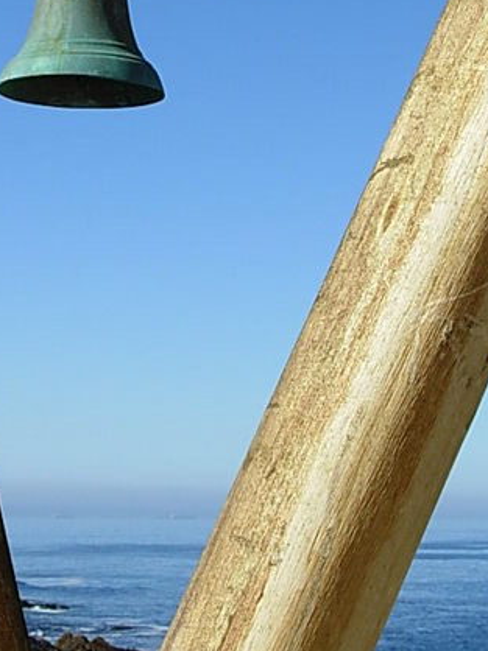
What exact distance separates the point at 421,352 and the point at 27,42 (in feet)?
3.30

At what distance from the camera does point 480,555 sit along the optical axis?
67910 millimetres

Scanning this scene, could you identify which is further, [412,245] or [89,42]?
[89,42]

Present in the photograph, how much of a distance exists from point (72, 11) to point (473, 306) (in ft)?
3.05

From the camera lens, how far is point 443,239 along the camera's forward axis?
6.29 feet

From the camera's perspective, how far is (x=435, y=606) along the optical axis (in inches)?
1603

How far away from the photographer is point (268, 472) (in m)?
1.92

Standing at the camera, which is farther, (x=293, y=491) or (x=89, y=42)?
(x=89, y=42)

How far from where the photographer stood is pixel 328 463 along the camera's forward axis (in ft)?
6.21

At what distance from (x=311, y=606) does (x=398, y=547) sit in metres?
0.14

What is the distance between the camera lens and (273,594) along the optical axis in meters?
1.88

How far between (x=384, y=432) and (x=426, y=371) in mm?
93

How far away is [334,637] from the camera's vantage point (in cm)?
190

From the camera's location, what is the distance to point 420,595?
4479 cm

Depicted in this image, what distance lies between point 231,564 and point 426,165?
1.87 ft

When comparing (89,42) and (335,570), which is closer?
(335,570)

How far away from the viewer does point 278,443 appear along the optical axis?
75.8 inches

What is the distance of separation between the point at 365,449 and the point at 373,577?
163 millimetres

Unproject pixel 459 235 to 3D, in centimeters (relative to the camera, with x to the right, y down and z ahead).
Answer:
(27, -11, 191)

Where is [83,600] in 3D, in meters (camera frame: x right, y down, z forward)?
(-3.46, 5.90, 32.35)

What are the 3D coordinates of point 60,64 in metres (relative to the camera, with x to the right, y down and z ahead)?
(-0.31, -0.44, 2.46)
